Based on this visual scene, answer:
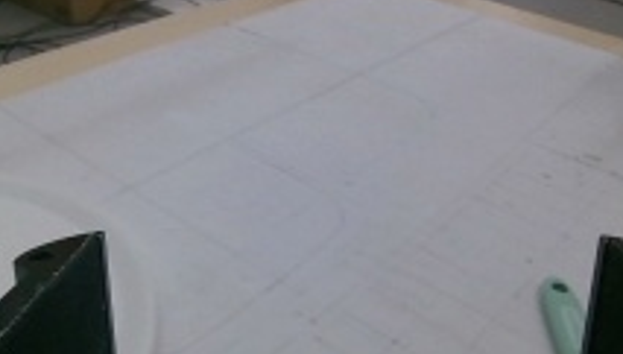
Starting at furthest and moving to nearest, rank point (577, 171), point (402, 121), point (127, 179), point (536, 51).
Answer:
point (536, 51), point (402, 121), point (577, 171), point (127, 179)

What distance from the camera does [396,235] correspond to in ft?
1.003

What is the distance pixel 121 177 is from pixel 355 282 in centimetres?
13.6

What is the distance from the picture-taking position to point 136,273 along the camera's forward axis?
0.833 feet

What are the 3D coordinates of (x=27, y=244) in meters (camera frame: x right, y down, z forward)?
(-0.120, 0.028, 0.261)

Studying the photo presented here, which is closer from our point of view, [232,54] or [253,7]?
[232,54]

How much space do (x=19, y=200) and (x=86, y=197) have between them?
0.033m

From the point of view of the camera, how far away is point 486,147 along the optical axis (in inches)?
15.19

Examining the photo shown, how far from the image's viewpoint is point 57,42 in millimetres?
2105

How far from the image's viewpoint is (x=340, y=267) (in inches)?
11.08

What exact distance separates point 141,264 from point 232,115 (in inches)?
6.07

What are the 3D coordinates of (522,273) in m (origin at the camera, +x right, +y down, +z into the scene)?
(0.096, 0.044, 0.290)

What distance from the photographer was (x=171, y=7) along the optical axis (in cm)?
234.7

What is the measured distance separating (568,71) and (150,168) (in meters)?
0.333

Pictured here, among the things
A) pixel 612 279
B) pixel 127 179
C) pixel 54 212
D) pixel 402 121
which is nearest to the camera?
pixel 612 279

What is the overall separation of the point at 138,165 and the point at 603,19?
9.437 ft

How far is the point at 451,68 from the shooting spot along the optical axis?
0.484 m

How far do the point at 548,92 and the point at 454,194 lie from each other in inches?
6.55

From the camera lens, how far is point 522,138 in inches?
15.71

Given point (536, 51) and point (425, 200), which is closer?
point (425, 200)

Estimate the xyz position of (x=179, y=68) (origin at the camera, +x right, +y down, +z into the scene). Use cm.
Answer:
(-9.1, -7.4, 44.5)

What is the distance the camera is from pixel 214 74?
1.444ft
